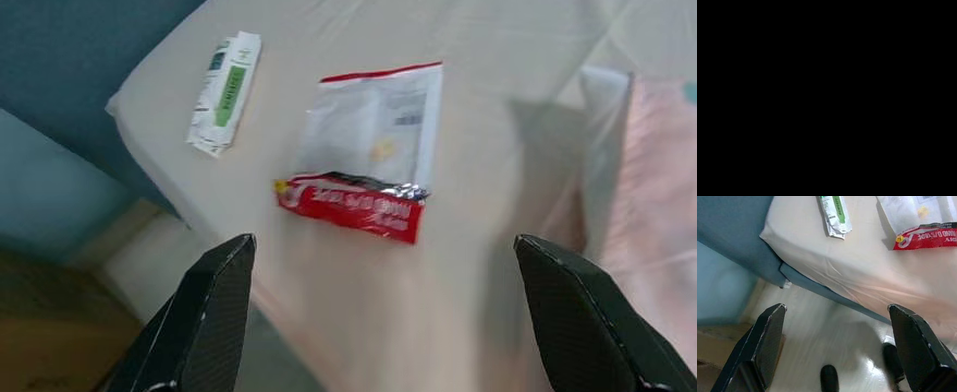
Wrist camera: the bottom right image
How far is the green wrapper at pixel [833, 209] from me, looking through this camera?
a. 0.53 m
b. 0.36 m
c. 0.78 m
b
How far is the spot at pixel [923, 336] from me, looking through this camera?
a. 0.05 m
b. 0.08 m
b
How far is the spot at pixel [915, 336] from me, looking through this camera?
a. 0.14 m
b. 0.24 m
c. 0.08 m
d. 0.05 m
c
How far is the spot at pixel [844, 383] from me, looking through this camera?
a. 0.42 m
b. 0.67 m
b
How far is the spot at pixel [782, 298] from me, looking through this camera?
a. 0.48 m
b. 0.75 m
b
